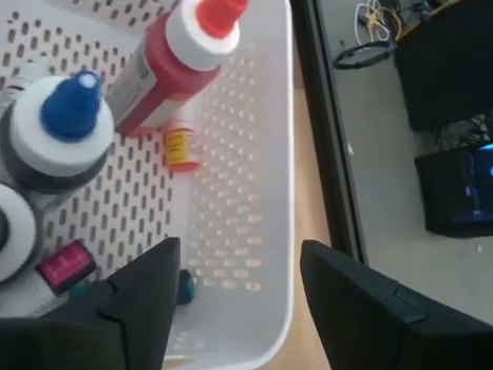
(1) In this picture, how far from the camera is the red bottle @ (171, 66)?
Solution: Close to 14.3 centimeters.
(2) Is the closest approach of the TCP's axis to the red bottle @ (171, 66) within 2.8 centimeters? Write 1 for yes and 0 for no.
Solution: 0
